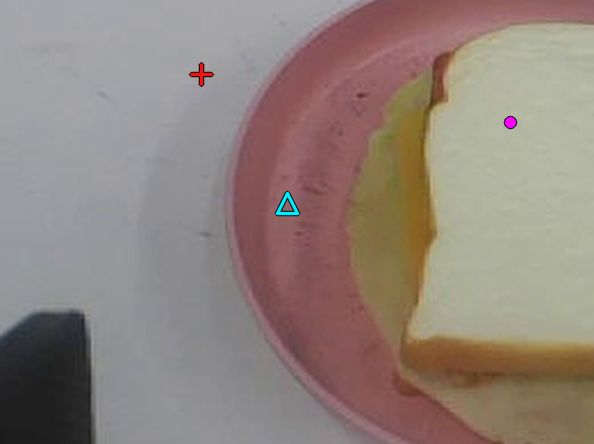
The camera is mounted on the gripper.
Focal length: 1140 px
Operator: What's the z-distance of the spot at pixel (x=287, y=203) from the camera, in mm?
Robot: 421
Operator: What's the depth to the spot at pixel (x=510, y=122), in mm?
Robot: 376
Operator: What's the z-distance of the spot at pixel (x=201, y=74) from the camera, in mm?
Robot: 469
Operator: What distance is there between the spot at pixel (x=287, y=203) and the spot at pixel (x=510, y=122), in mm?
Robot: 91
